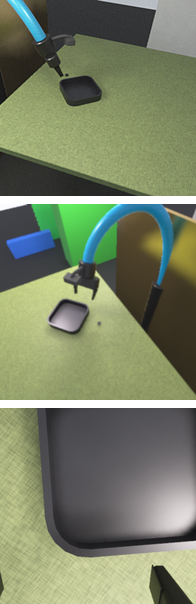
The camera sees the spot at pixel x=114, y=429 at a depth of 220 mm.
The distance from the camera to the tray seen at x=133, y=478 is 222 mm.
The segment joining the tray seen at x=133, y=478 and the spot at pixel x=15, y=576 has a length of 153 mm.
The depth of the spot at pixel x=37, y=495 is 219 mm.
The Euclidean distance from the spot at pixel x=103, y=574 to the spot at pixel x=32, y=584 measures 72 mm.
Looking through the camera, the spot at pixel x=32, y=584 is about 220 mm away.
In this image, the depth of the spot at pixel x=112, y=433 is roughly 220 mm.
